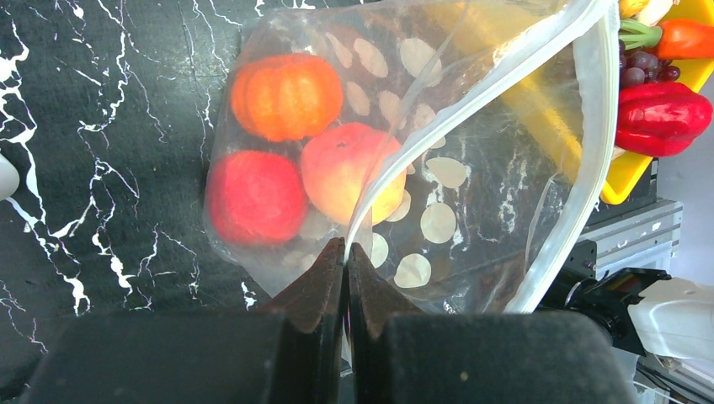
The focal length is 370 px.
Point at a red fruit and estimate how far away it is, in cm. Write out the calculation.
Position in the image: (256, 199)
Endpoints: (256, 151), (256, 244)
Span in pixels = 244 - 151 = 93 px
Physical span ≈ 7.0 cm
Distance from the camera = focal length · physical span / span in pixels = 370 · 7.0 / 93 = 27.8 cm
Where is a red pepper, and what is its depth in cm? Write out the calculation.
Position in the image: (663, 111)
Endpoints: (661, 156), (668, 82)
Span in pixels = √((668 - 661)² + (156 - 82)²) = 74 px
Physical span ≈ 7.8 cm
Distance from the camera = focal length · physical span / span in pixels = 370 · 7.8 / 74 = 39.0 cm
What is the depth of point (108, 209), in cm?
29.1
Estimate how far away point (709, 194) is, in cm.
53.3
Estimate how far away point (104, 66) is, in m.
0.269
